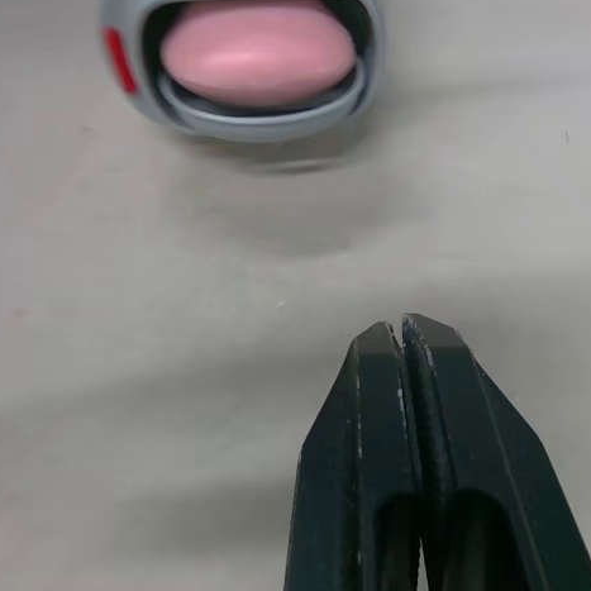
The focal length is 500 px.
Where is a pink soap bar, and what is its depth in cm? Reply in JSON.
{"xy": [248, 52], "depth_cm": 11.4}
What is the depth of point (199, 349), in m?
0.131
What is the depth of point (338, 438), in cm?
6.6
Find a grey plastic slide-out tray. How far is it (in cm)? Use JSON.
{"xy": [138, 9], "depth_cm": 11.7}
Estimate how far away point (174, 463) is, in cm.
11.6
